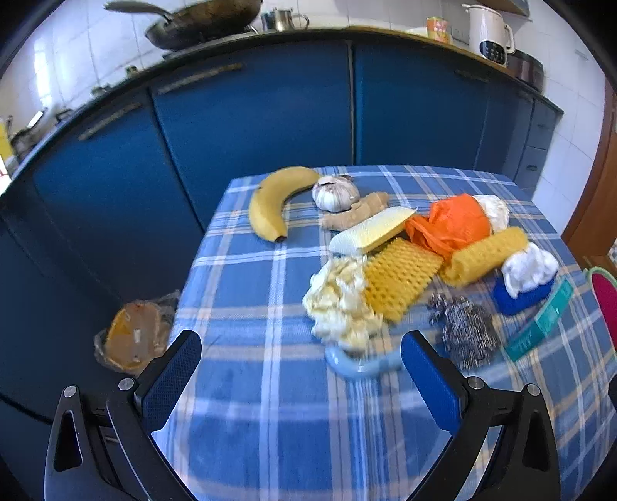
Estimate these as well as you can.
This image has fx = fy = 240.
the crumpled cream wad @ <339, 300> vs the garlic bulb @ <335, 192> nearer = crumpled cream wad
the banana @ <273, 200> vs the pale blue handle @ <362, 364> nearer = pale blue handle
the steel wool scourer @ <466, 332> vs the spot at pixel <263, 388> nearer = steel wool scourer @ <466, 332>
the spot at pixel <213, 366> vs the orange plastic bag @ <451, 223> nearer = spot at pixel <213, 366>
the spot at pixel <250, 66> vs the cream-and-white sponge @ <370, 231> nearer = cream-and-white sponge @ <370, 231>
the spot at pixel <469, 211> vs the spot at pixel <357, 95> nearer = spot at pixel <469, 211>
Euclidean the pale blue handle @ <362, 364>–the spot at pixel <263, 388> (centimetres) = 7.2
